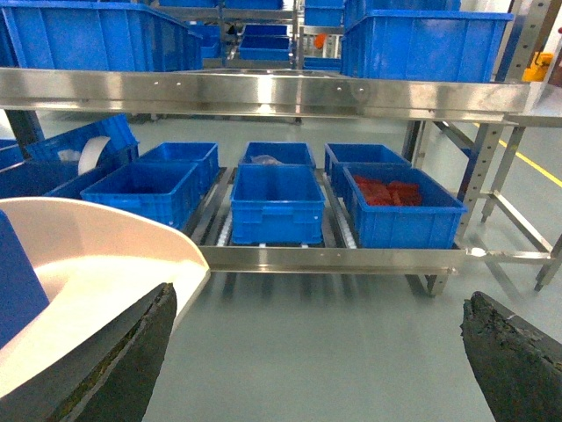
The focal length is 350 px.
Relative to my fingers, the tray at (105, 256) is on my left.
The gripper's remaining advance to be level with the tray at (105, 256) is 0.15 meters.
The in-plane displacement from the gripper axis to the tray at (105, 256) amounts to 0.16 meters to the left and 0.10 meters down.
